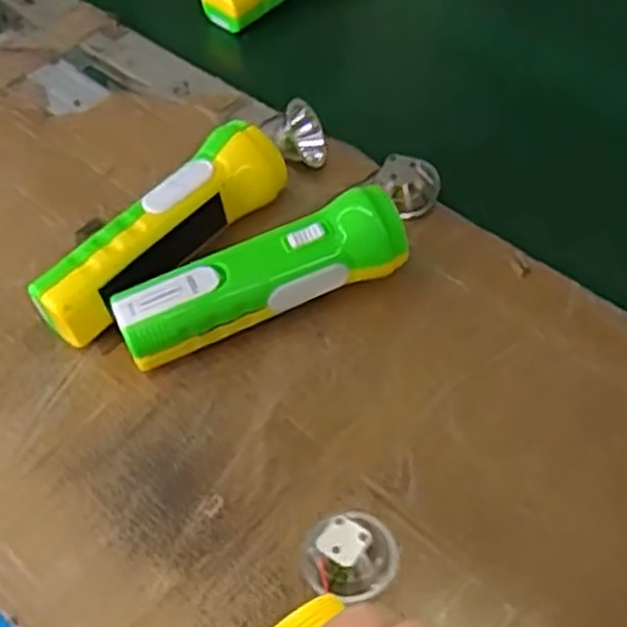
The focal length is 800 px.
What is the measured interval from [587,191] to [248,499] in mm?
706

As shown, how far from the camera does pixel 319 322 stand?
45.7 centimetres

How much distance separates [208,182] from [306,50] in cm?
33.9

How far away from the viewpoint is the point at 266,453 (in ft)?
1.343

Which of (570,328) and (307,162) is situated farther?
(307,162)

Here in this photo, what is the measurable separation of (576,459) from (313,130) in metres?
0.272

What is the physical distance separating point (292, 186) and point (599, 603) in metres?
0.308

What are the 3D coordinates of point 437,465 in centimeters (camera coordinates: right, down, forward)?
(6.4, 7.8, 40.2)

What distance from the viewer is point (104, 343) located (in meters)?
0.453

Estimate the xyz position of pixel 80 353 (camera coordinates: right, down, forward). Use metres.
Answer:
(-0.130, 0.023, 0.452)

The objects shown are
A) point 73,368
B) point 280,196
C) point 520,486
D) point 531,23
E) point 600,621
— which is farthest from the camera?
point 531,23

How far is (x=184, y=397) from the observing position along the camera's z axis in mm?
434

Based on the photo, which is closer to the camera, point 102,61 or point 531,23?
point 102,61

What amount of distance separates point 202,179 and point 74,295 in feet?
0.336

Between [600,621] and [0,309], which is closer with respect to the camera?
[600,621]

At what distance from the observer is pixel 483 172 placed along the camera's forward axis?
3.206 ft

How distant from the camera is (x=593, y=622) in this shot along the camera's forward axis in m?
0.353

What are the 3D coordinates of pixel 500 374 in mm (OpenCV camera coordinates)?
(104, 34, 436)

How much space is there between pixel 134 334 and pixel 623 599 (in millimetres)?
275

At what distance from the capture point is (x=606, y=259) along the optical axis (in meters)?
0.963

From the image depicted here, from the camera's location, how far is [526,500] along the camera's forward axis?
0.391 metres

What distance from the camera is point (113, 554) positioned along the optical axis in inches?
15.02

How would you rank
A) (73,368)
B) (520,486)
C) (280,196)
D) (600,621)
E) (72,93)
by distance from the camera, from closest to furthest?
(600,621)
(520,486)
(73,368)
(280,196)
(72,93)
